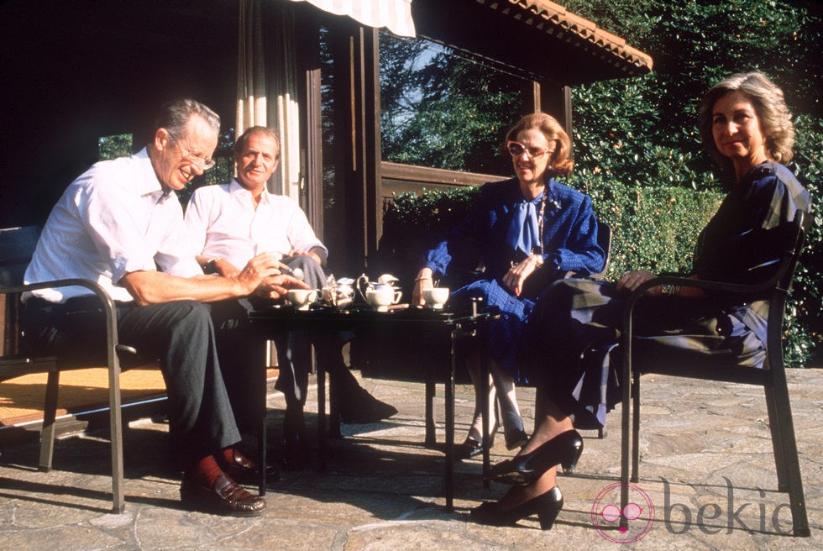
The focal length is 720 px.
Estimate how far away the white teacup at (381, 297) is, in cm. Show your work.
Edges: (364, 296), (401, 296)
Real size ≈ 14.3 cm
Size in pixels = 401 − 364 = 37 px
Distance from the camera = focal length × real size / size in pixels = 720 × 14.3 / 37 = 278.3 cm
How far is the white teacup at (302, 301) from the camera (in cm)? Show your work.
Edges: (286, 299), (317, 299)
Real size ≈ 12.2 cm
Size in pixels = 317 − 286 = 31 px
Distance from the camera = focal length × real size / size in pixels = 720 × 12.2 / 31 = 283.4 cm
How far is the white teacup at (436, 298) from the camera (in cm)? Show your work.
Edges: (423, 295), (449, 295)
Real size ≈ 10.3 cm
Size in pixels = 449 − 423 = 26 px
Distance from the camera = focal length × real size / size in pixels = 720 × 10.3 / 26 = 285.2 cm
